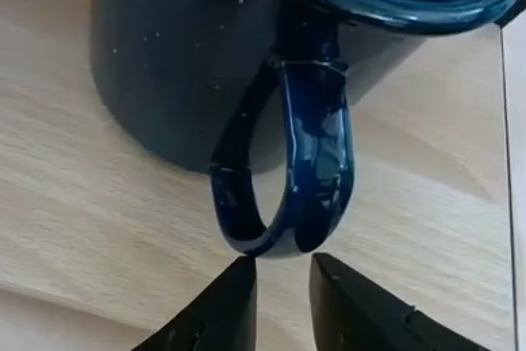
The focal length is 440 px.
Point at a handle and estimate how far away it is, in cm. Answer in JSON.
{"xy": [306, 69], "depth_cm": 8.3}
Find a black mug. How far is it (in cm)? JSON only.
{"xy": [246, 39], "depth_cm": 8.8}
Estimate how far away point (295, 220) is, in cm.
8.4
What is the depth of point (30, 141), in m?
0.140
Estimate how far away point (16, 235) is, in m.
0.129
